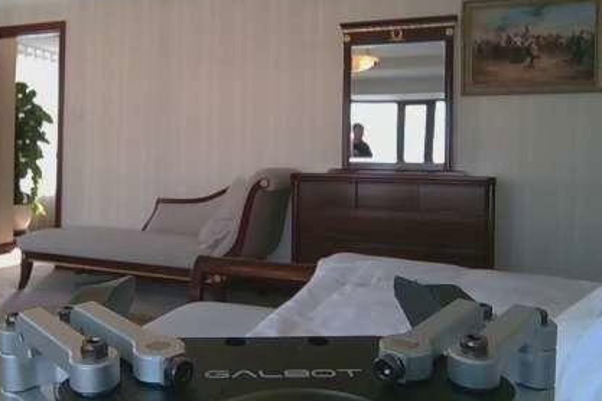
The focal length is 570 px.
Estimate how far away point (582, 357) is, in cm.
47.2
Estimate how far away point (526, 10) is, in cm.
344.1
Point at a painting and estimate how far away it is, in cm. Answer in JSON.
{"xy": [542, 42], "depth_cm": 340.6}
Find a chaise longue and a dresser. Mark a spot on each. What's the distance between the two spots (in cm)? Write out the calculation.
Chaise longue: at (237, 221), depth ≈ 336.4 cm
Dresser: at (436, 215), depth ≈ 317.4 cm
Offset in the image plane ≈ 111.4 cm
Depth offset = 336.4 - 317.4 = 19.0 cm
Total distance = sqrt(offset in the image plane^2 + depth offset^2) = sqrt(111.4^2 + 19.0^2) = 113.0 cm
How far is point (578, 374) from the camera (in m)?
0.466
